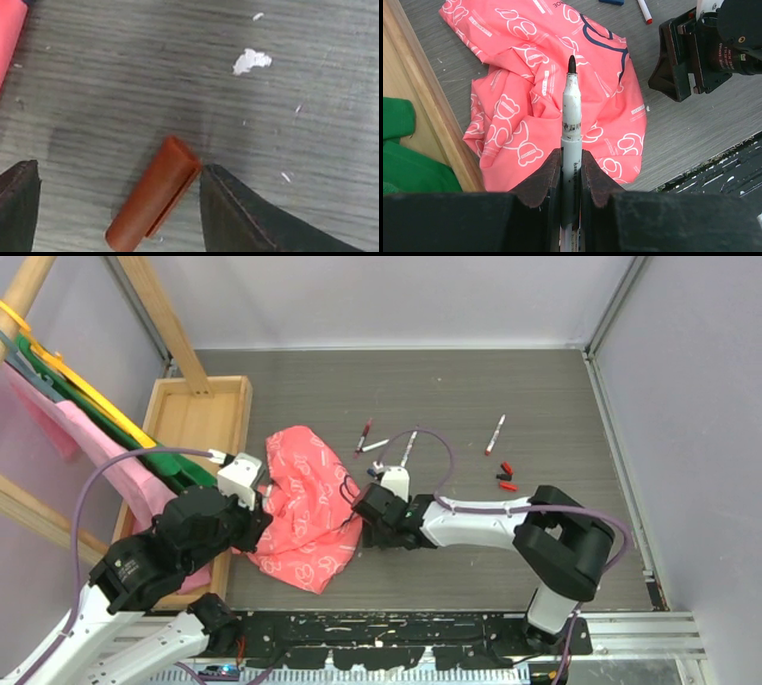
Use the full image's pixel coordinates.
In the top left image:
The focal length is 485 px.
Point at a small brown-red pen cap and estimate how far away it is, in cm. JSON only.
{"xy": [151, 195], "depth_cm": 14.9}
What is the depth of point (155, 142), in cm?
15.0
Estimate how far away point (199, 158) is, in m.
0.149
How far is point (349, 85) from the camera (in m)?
0.134
